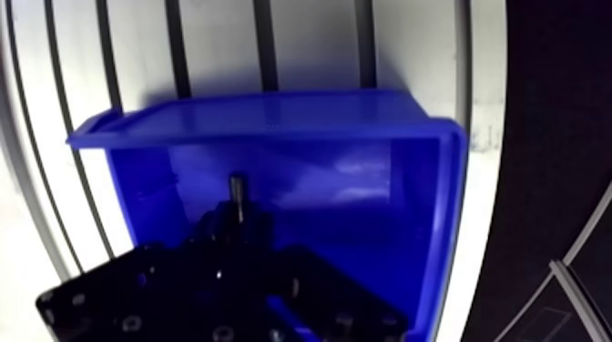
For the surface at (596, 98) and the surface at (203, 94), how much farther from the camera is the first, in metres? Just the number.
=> 0.729
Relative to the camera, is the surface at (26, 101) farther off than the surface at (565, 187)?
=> No
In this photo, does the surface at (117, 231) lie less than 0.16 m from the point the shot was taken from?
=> No
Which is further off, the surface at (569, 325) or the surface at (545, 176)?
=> surface at (569, 325)
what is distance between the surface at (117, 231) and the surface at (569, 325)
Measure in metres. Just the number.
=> 2.110
